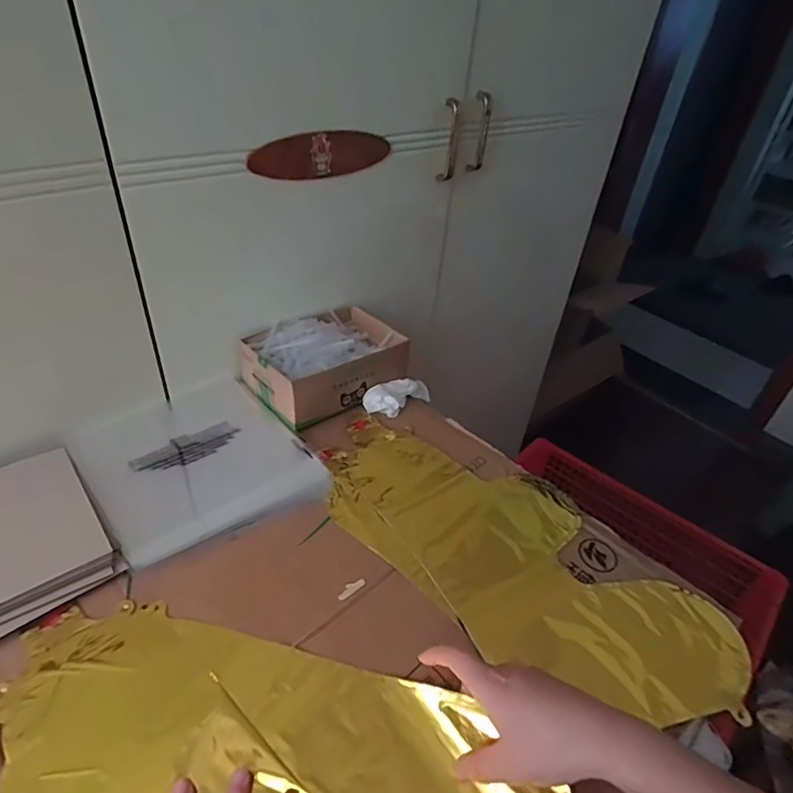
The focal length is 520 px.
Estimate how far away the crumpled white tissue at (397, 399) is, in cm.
67.6
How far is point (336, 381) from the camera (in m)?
0.629
